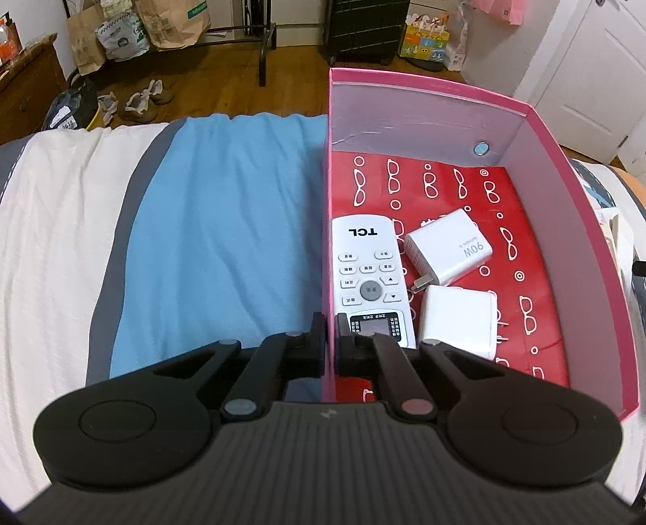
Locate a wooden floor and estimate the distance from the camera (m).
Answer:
(226, 77), 1.111 m

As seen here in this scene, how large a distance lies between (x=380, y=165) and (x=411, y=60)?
57.09 inches

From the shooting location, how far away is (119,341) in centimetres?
20.5

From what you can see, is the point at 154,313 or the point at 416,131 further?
the point at 416,131

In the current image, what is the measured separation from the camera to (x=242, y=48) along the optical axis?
49.41 inches

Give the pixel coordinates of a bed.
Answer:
[61,226]

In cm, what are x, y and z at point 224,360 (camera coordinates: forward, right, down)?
(8.1, -2.9, 3.1)

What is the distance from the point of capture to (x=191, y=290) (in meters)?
0.234

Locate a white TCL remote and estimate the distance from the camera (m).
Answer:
(370, 275), 0.228 m

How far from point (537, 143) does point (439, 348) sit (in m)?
0.257

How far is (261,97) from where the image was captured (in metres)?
1.056

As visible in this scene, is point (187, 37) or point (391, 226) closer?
point (391, 226)

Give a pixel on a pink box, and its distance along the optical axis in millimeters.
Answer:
(582,259), 179 millimeters

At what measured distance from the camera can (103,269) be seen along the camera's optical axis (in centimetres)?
23.3

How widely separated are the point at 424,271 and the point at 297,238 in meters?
0.110

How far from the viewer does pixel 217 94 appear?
3.434 feet

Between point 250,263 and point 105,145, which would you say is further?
point 105,145

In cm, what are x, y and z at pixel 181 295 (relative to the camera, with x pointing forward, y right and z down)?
(23.2, -11.8, 3.4)

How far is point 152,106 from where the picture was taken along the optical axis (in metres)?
0.942

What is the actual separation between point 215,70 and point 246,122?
43.72 inches

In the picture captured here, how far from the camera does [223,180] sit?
0.290 metres
